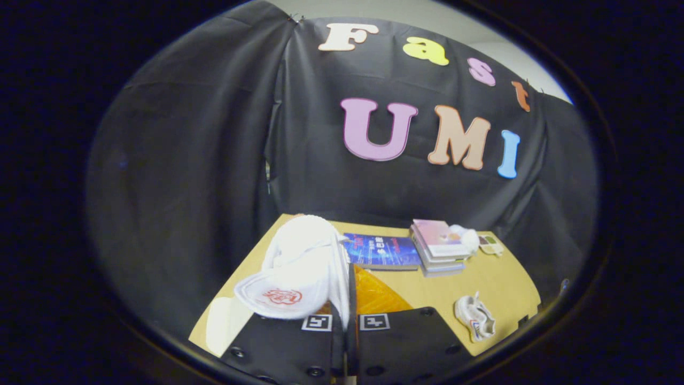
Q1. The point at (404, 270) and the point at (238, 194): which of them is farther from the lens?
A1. The point at (238, 194).

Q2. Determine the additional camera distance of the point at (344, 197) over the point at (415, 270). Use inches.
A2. About 12.9 in.

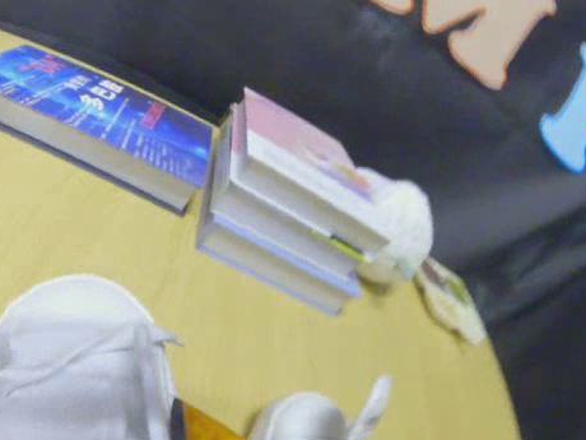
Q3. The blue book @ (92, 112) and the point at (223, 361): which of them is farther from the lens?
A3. The blue book @ (92, 112).

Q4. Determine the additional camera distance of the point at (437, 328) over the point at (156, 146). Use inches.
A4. About 6.5 in.

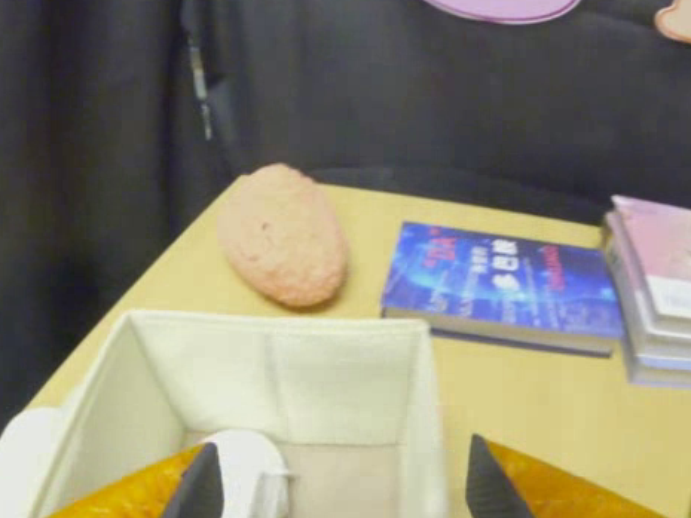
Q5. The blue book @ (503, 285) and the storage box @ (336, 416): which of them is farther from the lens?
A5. The blue book.

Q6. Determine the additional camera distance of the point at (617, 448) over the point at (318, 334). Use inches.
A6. About 3.4 in.

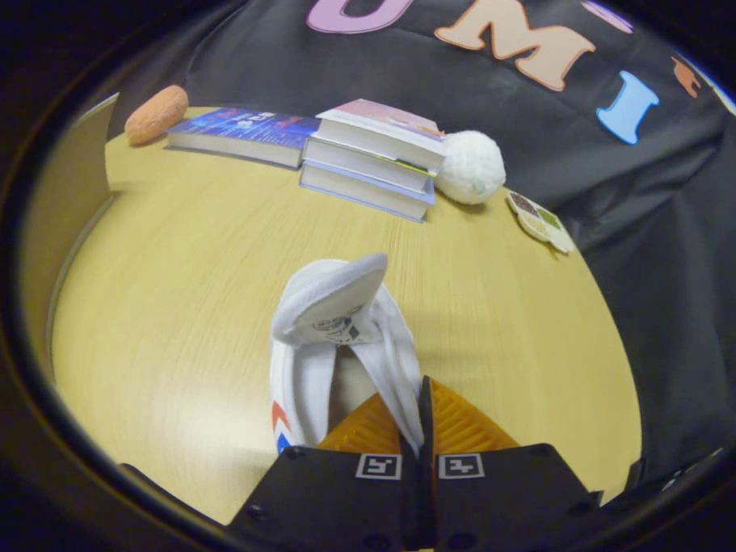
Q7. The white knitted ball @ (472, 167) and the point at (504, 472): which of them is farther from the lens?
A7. The white knitted ball @ (472, 167).

